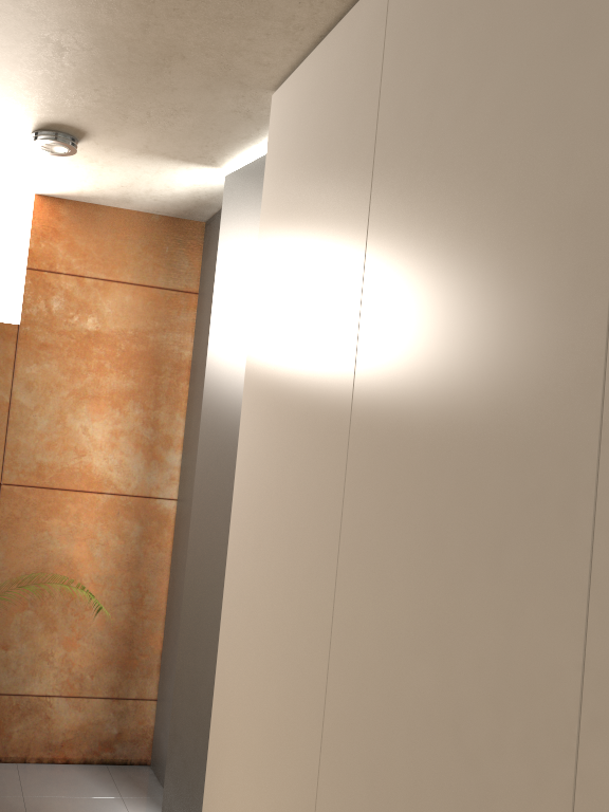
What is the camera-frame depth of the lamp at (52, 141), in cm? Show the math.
Edge pixels: (33, 140), (77, 146)
Real span across the view: about 16.3 cm
Span in the image = sqrt((77 - 33)^2 + (146 - 140)^2) = 44 px
Focal length: about 940 px
Depth = focal length * real span / span in the image = 940 * 16.3 / 44 = 348.2 cm
